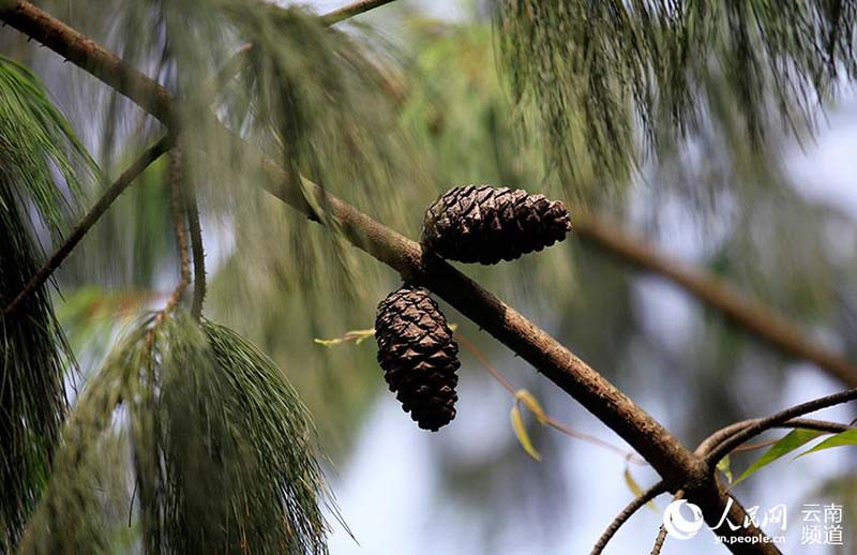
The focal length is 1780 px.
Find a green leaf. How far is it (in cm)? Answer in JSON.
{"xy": [780, 450], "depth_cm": 90.7}
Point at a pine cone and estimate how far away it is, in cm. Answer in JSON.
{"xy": [492, 224], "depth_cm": 79.5}
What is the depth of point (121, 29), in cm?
74.1
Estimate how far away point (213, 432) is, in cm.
74.2
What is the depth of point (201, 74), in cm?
72.2
